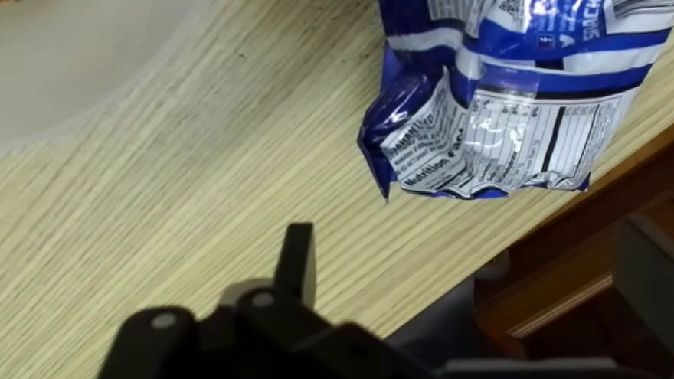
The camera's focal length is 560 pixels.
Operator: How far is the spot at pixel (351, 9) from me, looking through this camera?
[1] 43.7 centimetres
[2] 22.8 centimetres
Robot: [2] 22.8 centimetres
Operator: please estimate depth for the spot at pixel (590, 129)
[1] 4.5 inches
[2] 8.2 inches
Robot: [2] 8.2 inches
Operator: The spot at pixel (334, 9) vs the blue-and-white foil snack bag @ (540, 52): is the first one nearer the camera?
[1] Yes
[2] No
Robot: [2] No
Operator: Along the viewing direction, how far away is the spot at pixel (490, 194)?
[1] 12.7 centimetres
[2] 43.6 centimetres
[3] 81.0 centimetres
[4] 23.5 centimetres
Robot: [4] 23.5 centimetres
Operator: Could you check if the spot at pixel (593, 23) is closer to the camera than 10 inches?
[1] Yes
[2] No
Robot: [1] Yes
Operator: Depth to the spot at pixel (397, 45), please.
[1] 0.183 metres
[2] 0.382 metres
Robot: [1] 0.183 metres
